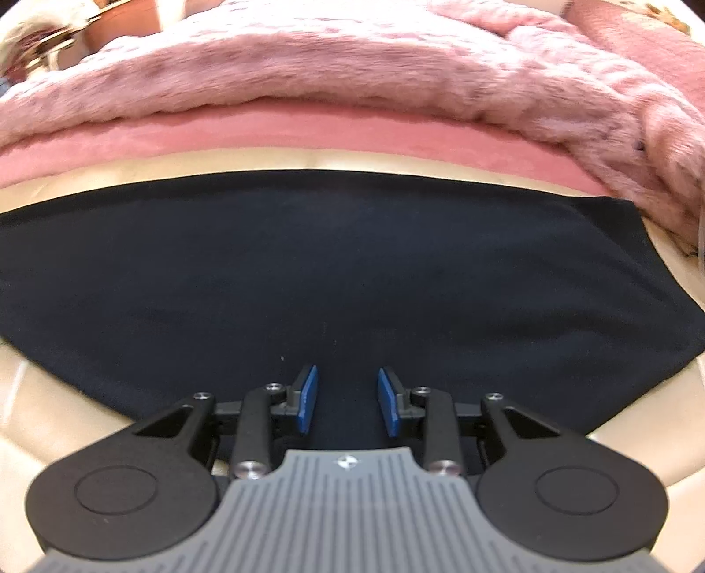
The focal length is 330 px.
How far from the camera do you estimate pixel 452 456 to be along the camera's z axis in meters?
0.06

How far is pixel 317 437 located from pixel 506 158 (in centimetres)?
35.6

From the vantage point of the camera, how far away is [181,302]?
0.16 metres

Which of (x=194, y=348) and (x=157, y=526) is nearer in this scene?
(x=157, y=526)

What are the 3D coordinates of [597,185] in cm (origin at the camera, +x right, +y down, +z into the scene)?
(33.0, -14.9, 32.6)

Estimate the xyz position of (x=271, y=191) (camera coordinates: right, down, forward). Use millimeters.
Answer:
(-52, -72, 210)

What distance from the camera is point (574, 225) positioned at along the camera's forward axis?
215 mm

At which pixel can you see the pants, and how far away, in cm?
[331,264], 18.2 cm

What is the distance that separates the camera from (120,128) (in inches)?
13.14

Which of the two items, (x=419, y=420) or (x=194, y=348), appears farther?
(x=194, y=348)

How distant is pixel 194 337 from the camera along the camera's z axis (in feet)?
0.50

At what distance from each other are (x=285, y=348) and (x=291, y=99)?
32.6cm

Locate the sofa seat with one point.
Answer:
[27, 405]

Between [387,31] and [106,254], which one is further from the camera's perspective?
[387,31]

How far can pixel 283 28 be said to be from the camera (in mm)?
308

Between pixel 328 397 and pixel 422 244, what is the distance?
0.11m

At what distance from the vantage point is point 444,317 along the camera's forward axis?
16.8 centimetres

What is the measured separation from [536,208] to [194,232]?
251mm

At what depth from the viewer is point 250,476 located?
5.4 centimetres
